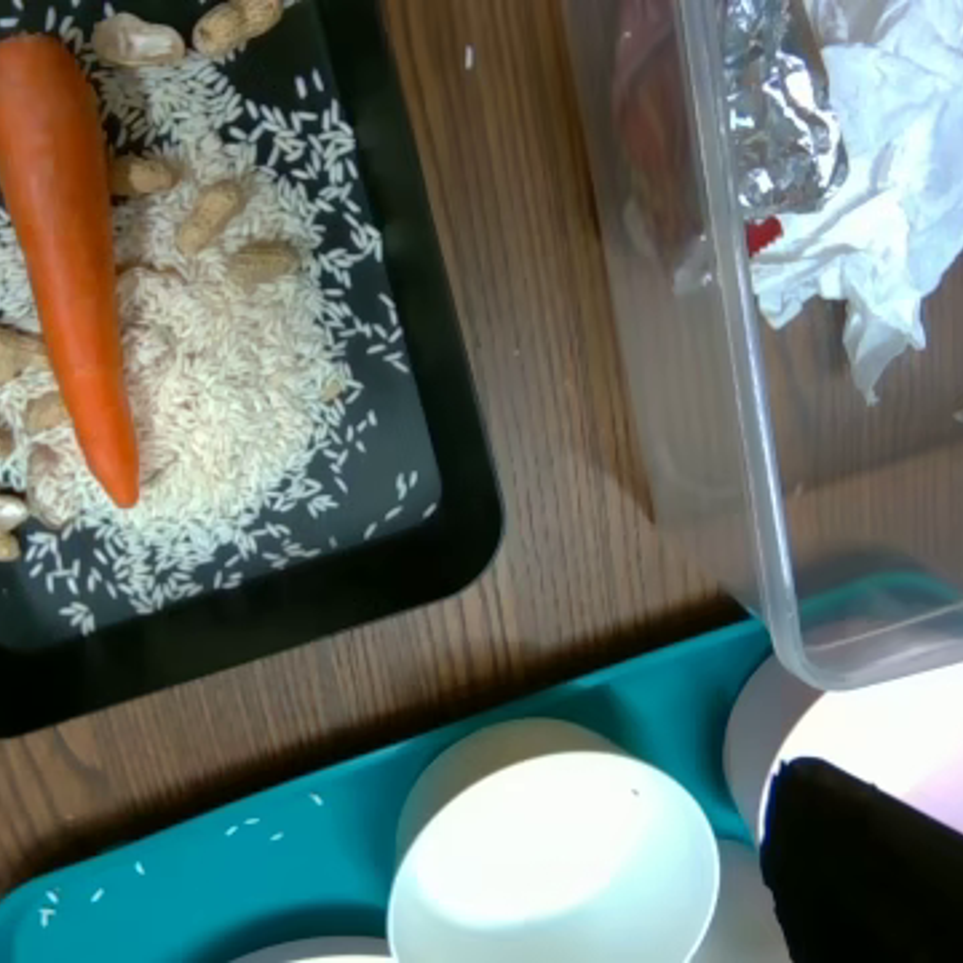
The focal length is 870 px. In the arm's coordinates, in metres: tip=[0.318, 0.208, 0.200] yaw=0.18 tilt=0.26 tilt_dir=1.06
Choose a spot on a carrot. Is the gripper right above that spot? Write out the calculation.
Carrot: at (41, 102)
Spot straight below the gripper: (254, 435)
Gap right in the image ≈ -0.055 m
Gap up in the image ≈ 0.095 m
Image right, in the arm's axes = (cos(yaw), sin(yaw)) = (cos(0.18), sin(0.18)) = (0.984, 0.179)
Image up, in the arm's axes = (-sin(yaw), cos(yaw)) = (-0.179, 0.984)
Move = gap right * image right + gap up * image up = -0.055 * (0.984, 0.179) + 0.095 * (-0.179, 0.984) = (-0.071, 0.084) m
New position = tip + move = (0.318, 0.208) + (-0.071, 0.084) = (0.247, 0.292) m
Distance to move = sqrt((-0.071)^2 + 0.084^2) = 0.110 m
Lined up (within 0.02 m)? 0.110 >= 0.02, so no
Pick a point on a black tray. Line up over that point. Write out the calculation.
Black tray: at (6, 672)
Spot straight below the gripper: (254, 435)
Gap right in the image ≈ -0.084 m
Gap up in the image ≈ -0.078 m
Image right, in the arm's axes = (cos(yaw), sin(yaw)) = (cos(0.18), sin(0.18)) = (0.984, 0.179)
Image up, in the arm's axes = (-sin(yaw), cos(yaw)) = (-0.179, 0.984)
Move = gap right * image right + gap up * image up = -0.084 * (0.984, 0.179) + (-0.078) * (-0.179, 0.984) = (-0.069, -0.092) m
New position = tip + move = (0.318, 0.208) + (-0.069, -0.092) = (0.249, 0.116) m
Distance to move = sqrt((-0.069)^2 + (-0.092)^2) = 0.115 m
Lined up before the move (within 0.02 m)? 0.115 >= 0.02, so no
